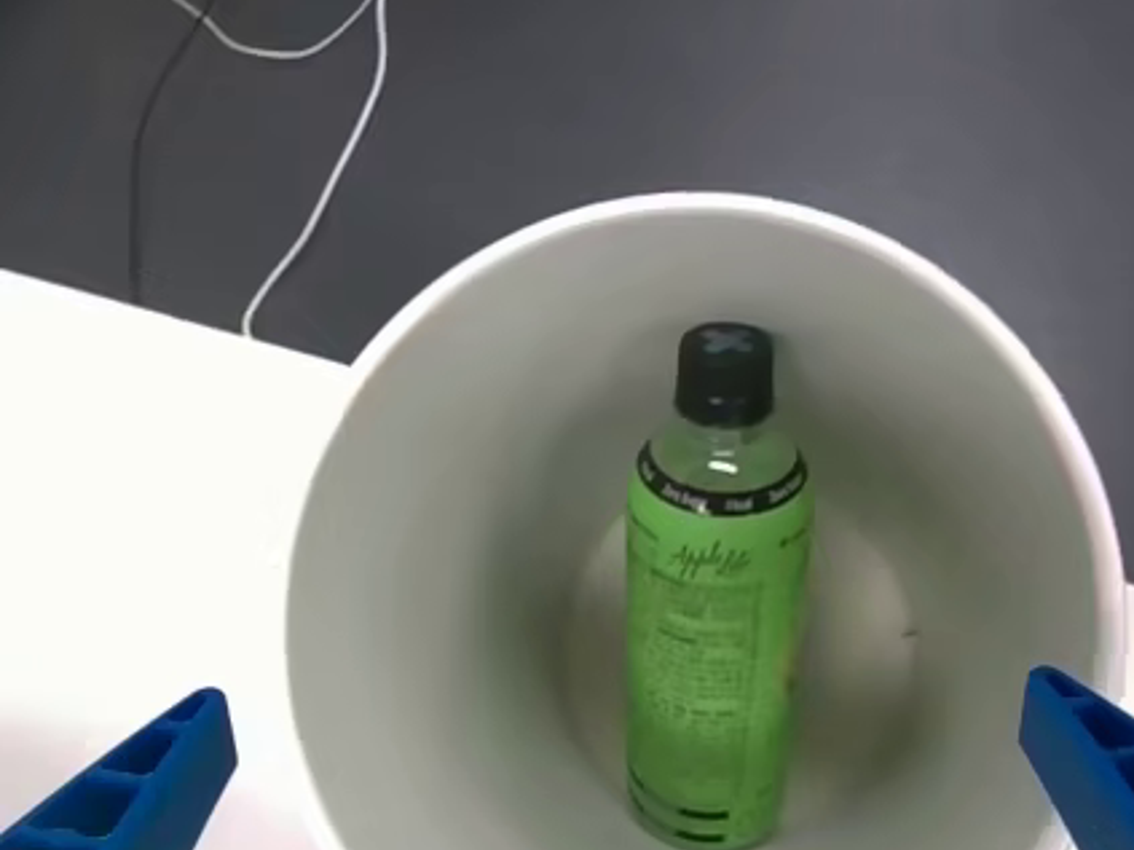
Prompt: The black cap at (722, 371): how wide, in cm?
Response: 3.0 cm

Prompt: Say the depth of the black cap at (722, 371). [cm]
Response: 32.0 cm

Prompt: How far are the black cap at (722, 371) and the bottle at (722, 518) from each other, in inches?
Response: 1.8 in

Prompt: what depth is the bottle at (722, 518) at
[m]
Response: 0.326 m

